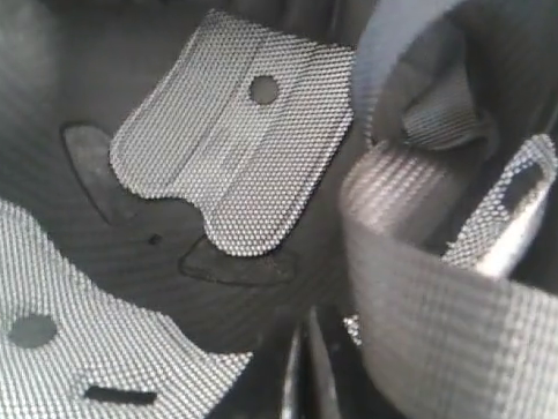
In camera coordinates, the surface at <193, 23> has a depth of 22.0cm.
Judging by eye, the helmet at pixel <231, 150> is 21.1cm from the camera.
The distance of the helmet at pixel <231, 150> from the surface at <232, 119> is about 1.2cm.
